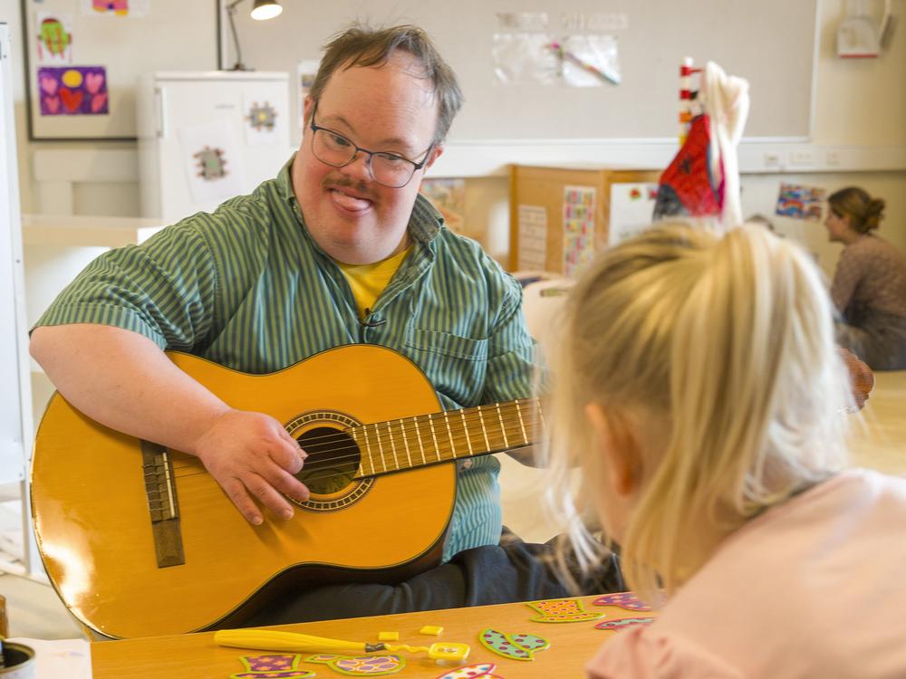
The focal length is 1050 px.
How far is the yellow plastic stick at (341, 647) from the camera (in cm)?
102.0
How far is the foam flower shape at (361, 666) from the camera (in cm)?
97.8
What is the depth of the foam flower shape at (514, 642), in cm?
101.4
